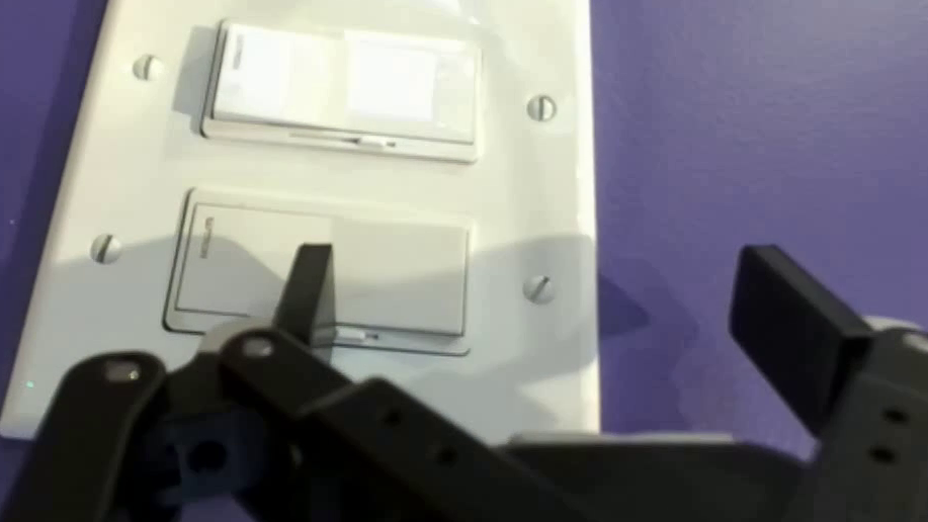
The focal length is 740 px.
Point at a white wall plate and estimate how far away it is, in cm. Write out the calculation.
Location: (516, 386)
Endpoints: (62, 185), (593, 190)
Apparent size = √((593 − 62)² + (190 − 185)²) = 531 px
True size ≈ 12.4 cm
Distance from the camera = focal length × true size / apparent size = 740 × 12.4 / 531 = 17.3 cm
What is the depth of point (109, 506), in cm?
8.3
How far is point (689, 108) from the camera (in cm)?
19.6
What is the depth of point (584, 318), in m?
0.166
